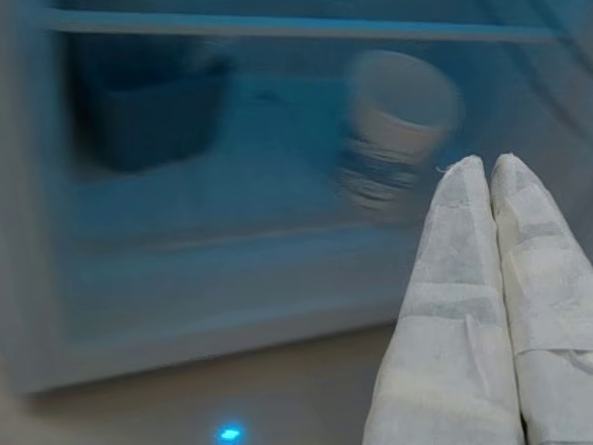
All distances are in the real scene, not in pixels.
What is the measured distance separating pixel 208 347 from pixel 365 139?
6.62 inches

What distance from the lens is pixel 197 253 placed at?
0.452 meters

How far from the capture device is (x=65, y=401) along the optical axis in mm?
434

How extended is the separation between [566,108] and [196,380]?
0.297m

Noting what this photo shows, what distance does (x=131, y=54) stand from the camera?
427mm

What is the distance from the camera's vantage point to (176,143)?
48.0cm

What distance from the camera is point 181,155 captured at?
1.615 feet

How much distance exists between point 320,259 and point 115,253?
130 mm

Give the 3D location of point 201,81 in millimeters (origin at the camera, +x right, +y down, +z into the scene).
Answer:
(-58, -91, 442)

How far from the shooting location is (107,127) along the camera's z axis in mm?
443

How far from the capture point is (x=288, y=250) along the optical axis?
1.524 ft

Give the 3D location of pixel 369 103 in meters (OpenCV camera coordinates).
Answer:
(0.049, -0.079, 0.433)

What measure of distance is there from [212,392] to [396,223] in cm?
17.6

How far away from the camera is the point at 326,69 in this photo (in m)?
0.558

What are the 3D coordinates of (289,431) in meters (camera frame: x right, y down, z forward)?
(-0.002, 0.136, 0.440)

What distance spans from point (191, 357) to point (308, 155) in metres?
0.177

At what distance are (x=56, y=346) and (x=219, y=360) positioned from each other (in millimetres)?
109

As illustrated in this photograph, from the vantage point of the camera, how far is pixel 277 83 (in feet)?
1.819
